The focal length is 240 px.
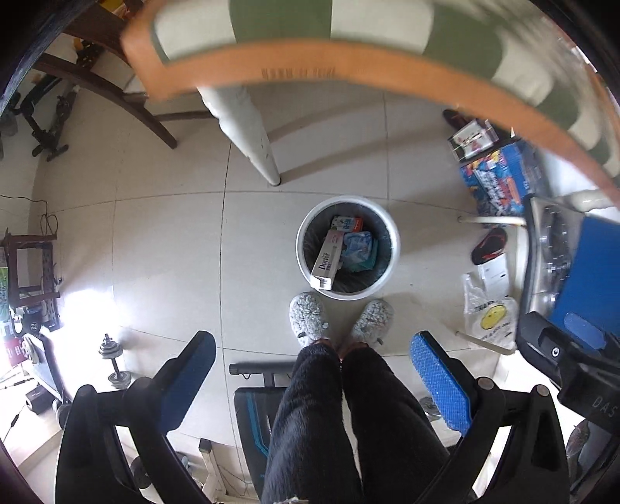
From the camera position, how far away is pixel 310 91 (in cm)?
78.0

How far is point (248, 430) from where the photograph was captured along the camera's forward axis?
29.04 inches

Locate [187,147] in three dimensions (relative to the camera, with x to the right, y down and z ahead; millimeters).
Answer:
(-504, -476, 792)

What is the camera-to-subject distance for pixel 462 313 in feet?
2.79

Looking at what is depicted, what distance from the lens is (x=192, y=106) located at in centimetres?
77.5

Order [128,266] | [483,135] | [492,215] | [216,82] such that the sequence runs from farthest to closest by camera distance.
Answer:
1. [128,266]
2. [492,215]
3. [483,135]
4. [216,82]

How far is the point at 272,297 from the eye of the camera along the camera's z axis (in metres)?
0.84

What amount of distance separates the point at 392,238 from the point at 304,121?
0.58 meters

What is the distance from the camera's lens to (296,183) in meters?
0.81

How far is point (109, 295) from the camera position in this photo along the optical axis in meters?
0.83

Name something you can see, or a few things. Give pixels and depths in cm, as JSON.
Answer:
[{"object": "table leg", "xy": [251, 132], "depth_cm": 38.0}, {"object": "long white toothpaste box", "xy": [327, 260], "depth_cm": 56.5}, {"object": "small printed carton", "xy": [346, 223], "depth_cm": 66.9}, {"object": "plastic bag", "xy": [489, 313], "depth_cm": 74.1}, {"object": "sandal", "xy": [489, 244], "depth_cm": 80.8}, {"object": "white trash bin", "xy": [391, 247], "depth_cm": 56.5}]

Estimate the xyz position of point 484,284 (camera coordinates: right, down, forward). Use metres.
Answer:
(0.750, 0.086, 0.826)

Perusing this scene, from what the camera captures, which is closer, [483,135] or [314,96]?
[483,135]

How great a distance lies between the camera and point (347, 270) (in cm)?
68.2

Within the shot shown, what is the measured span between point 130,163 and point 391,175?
1.14 metres

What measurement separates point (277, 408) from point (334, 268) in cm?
59.8

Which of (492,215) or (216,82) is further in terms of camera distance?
(492,215)

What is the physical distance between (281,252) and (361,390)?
1.702 ft
